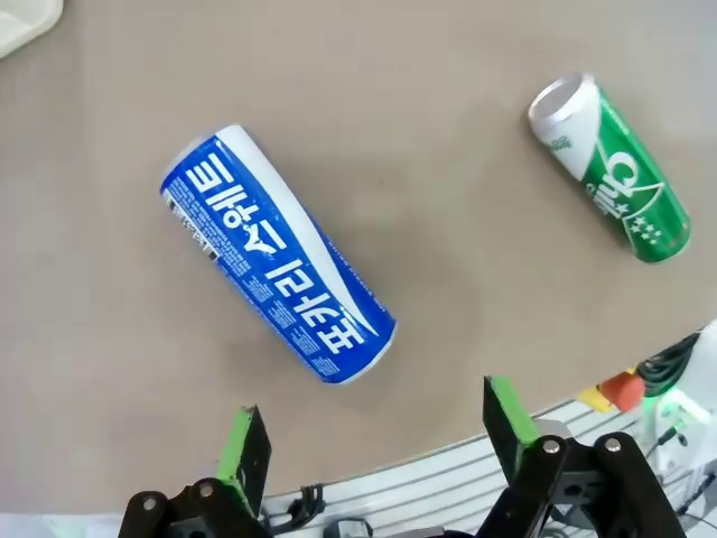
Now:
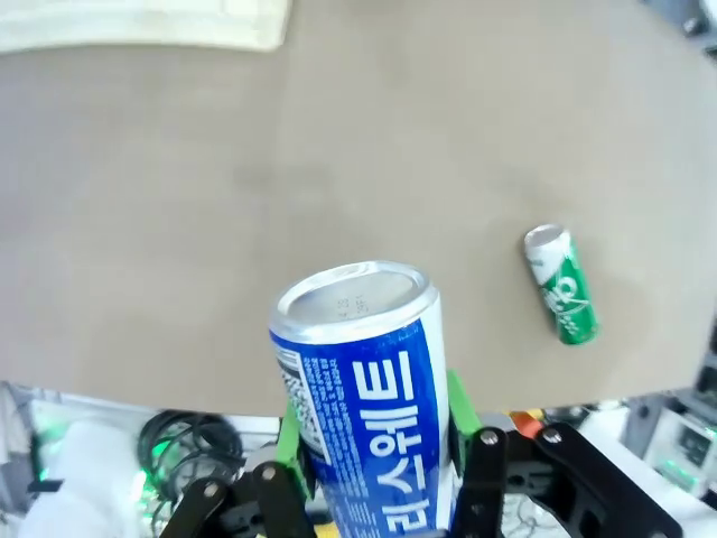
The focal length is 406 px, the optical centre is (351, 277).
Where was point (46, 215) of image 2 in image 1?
out of view
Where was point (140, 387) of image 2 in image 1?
[78, 498]
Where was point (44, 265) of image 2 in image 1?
out of view
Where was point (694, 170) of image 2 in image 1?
out of view
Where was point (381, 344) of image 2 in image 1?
moved
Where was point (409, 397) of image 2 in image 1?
moved
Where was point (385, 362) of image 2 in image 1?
moved
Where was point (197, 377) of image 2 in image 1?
[128, 471]
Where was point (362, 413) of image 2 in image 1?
moved
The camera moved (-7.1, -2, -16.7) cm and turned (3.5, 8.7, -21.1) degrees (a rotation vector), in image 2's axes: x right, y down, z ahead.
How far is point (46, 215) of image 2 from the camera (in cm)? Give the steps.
In image 1: out of view, so can't triangulate
Depth ≈ 27.9 cm
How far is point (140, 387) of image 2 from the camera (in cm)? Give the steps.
In image 1: (78, 498)
Lens distortion: too large to triangulate
Depth ≈ 33.5 cm
